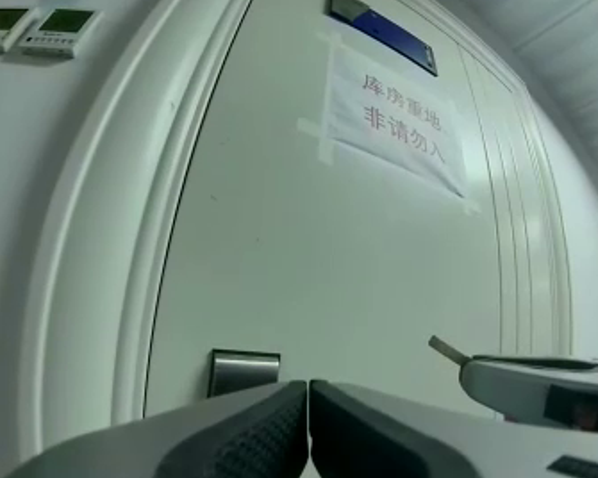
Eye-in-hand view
Check which of pixel [177, 357] and pixel [431, 20] is farther from the camera. pixel [431, 20]
Tell me how far into the scene pixel [297, 184] sits, measured from the camera. 32.2 centimeters
Of the two, pixel [504, 332] and pixel [232, 302], which one is farther back? pixel [504, 332]
What's the as-the-crow-flies distance from pixel [232, 302] to pixel [115, 247]? 12.4 centimeters
Of the two, pixel [411, 202] and pixel [115, 247], which is closest to the camera? pixel [115, 247]
